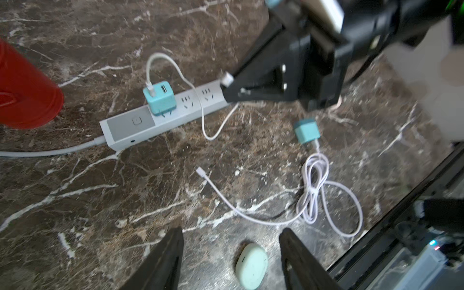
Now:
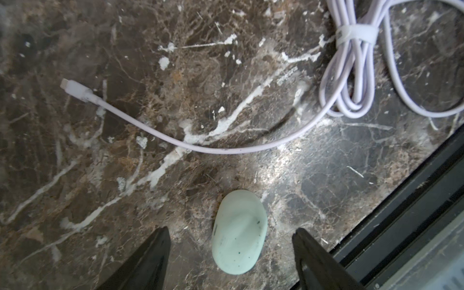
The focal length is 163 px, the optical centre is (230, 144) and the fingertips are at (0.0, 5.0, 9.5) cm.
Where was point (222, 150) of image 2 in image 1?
[252, 219]
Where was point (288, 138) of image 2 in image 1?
[281, 223]
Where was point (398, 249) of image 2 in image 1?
out of view
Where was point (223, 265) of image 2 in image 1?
[244, 281]
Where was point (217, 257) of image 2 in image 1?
[242, 275]
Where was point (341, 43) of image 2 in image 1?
[305, 191]
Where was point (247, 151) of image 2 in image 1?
[264, 223]
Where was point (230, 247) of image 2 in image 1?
[249, 270]
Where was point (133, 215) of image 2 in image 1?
[198, 240]
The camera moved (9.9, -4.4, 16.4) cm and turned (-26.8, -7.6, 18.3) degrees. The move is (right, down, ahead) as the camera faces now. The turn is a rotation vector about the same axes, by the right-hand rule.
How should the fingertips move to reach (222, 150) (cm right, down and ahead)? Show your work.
Match in image 1: (252, 219)
Lens distortion: small
With the camera's turn undone = (252, 219) rotated by (26.8, 7.6, -18.3) degrees = (282, 127)
Parallax in x = 282 - 222 = 60 px
Pixels from centre = 282 - 230 = 52 px
Depth = (focal length × move right - pixels from centre × move ahead) / parallax = (163 × 9.9 - 52 × 16.4) / 60 = (1613.7 - 852.8) / 60 = 760.9 / 60 = 12.7 cm
Right of the camera = (x - centre x) × depth / focal length = (222 - 230) × 12.7 / 163 = -0.6 cm
Down from the camera = (y - centre y) × depth / focal length = (150 - 144) × 12.7 / 163 = 0.5 cm
From the fingertips = (right, down, depth) - fingertips = (-0.6, 0.5, 12.7) - (0.0, 5.0, 9.5) = (-0.6, -4.5, 3.2) cm
If I closed now, would that point be between the fingertips? no
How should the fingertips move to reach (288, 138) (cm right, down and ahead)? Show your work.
Match in image 1: (281, 223)
Lens distortion: small
With the camera's turn undone = (281, 223) rotated by (26.8, 7.6, -18.3) degrees = (311, 122)
Parallax in x = 311 - 288 = 23 px
Pixels from centre = 311 - 230 = 81 px
Depth = (focal length × move right - pixels from centre × move ahead) / parallax = (163 × 9.9 - 81 × 16.4) / 23 = (1613.7 - 1328.4) / 23 = 285.3 / 23 = 12.4 cm
Right of the camera = (x - centre x) × depth / focal length = (288 - 230) × 12.4 / 163 = 4.4 cm
Down from the camera = (y - centre y) × depth / focal length = (138 - 144) × 12.4 / 163 = -0.5 cm
From the fingertips = (right, down, depth) - fingertips = (4.4, -0.5, 12.4) - (0.0, 5.0, 9.5) = (4.4, -5.5, 2.9) cm
If I closed now, would that point be between the fingertips? no
